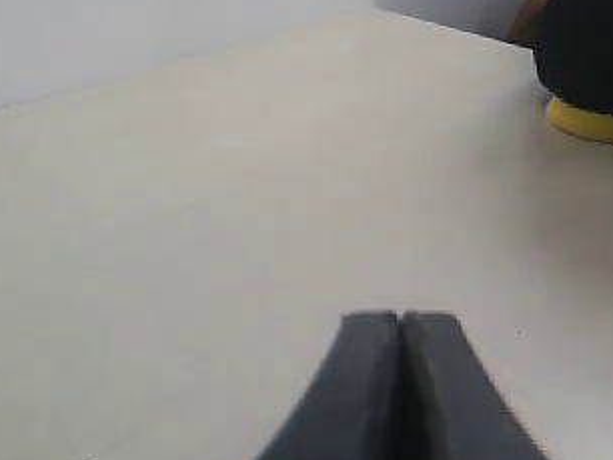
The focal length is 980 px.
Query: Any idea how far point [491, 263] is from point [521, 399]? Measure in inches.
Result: approx 5 inches
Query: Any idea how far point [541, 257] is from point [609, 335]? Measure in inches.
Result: approx 3 inches
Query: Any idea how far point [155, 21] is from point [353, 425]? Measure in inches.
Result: approx 33 inches
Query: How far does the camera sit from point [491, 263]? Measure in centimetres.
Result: Maybe 61 centimetres.
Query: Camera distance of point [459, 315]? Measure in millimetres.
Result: Depth: 559 millimetres.
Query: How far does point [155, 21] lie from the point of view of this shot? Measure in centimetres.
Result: Estimated at 90 centimetres.
